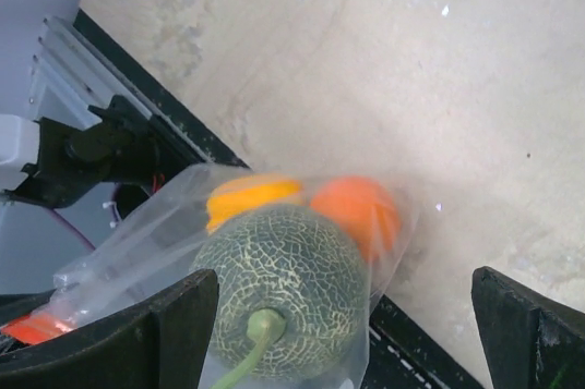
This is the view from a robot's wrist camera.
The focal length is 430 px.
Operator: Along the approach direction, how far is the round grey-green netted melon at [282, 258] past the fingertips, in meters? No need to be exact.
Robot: 0.06 meters.
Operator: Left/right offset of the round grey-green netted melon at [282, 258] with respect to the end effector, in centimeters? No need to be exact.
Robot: 3 centimeters left.
